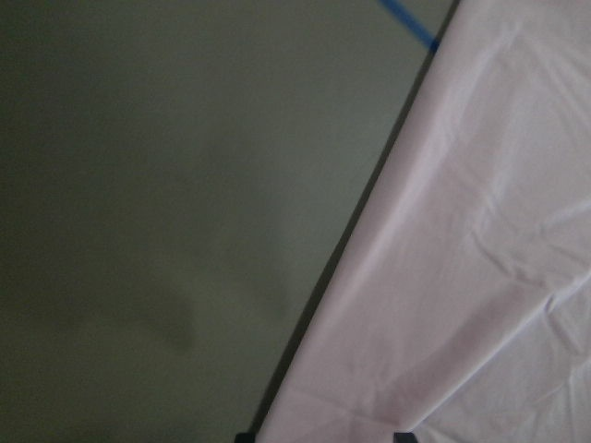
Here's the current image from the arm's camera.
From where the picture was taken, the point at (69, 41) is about 18.9 cm away.
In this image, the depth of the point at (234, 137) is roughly 21.3 cm.
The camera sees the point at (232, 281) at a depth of 21.1 cm.
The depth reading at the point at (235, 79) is 21.5 cm.
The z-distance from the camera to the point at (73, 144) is 18.8 cm.
